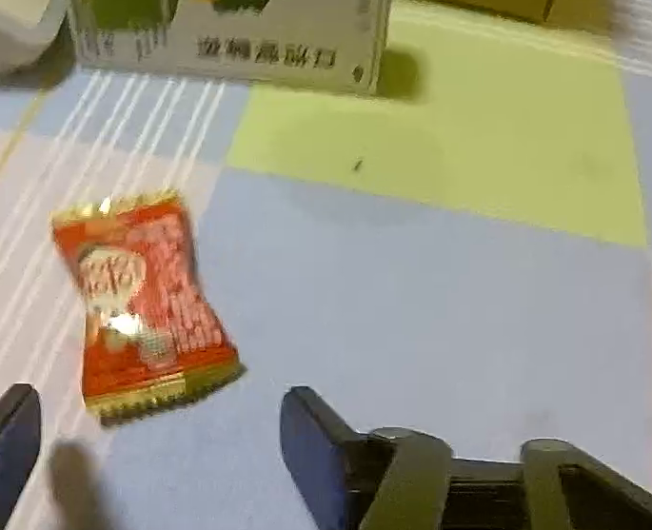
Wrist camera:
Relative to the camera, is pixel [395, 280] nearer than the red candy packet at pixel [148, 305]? No.
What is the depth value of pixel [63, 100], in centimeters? 24.7 centimeters.
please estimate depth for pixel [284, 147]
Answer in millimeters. 240 millimeters.
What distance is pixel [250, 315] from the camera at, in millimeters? 202 millimeters.
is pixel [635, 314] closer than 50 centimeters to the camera Yes.
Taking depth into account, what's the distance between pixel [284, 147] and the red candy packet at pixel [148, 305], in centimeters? 8.2 centimeters.
